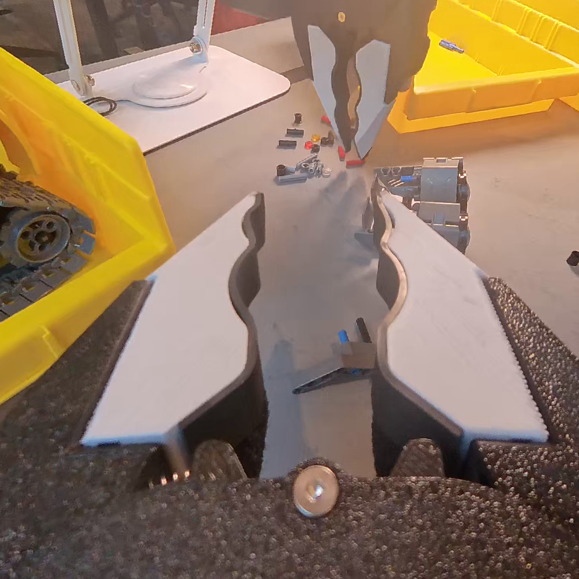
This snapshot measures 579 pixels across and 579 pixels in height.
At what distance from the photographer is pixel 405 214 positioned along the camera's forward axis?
11.5 cm

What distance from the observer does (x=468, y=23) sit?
1.486ft

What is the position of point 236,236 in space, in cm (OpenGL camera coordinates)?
(-1.4, 1.6, -10.9)

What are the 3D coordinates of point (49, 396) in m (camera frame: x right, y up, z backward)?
(-0.040, -0.017, -0.075)

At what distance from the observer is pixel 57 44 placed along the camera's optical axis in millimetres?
1987

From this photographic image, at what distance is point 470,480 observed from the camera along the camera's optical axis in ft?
0.227

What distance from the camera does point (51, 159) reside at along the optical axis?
250 mm

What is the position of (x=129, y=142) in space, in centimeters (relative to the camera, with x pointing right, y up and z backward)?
(-6.9, 6.7, -17.5)

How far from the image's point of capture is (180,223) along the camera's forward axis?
291 millimetres

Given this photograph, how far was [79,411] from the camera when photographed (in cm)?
7.2

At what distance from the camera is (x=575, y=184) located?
314 millimetres

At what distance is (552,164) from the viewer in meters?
0.332
